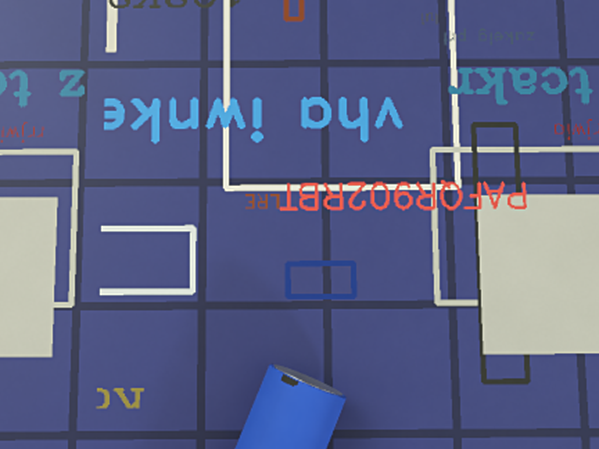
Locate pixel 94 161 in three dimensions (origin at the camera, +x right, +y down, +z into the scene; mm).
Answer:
(-57, -18, 185)

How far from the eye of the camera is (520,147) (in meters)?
0.189

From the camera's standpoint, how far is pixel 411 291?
183 mm

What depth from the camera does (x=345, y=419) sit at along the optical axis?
0.179 m

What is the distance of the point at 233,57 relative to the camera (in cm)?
19.0

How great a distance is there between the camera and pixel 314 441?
0.160 m

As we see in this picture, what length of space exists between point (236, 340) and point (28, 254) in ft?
0.203

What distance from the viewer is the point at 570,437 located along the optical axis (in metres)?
0.180

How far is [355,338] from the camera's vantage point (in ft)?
0.595

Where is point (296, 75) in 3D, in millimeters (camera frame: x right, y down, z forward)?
(-1, -42, 190)

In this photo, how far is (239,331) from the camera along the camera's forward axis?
0.593 ft

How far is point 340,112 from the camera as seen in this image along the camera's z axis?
0.189 meters

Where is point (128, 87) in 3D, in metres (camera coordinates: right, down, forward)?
(-0.049, -0.039, 0.188)
